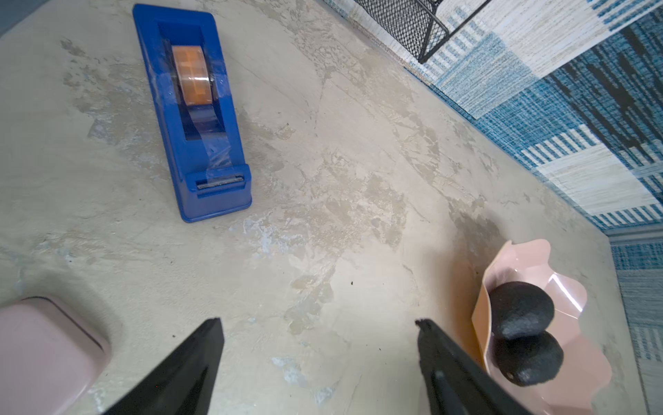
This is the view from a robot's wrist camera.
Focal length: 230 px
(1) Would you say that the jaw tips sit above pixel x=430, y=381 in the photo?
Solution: Yes.
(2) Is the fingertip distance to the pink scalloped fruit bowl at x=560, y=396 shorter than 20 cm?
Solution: No
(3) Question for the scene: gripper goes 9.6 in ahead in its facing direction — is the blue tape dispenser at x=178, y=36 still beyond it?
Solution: No
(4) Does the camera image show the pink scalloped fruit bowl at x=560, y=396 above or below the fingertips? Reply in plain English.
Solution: The pink scalloped fruit bowl at x=560, y=396 appears below the fingertips in the camera image.
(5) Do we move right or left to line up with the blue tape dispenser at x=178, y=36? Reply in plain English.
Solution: Aligning the TCP with the blue tape dispenser at x=178, y=36 requires a shift to the left.
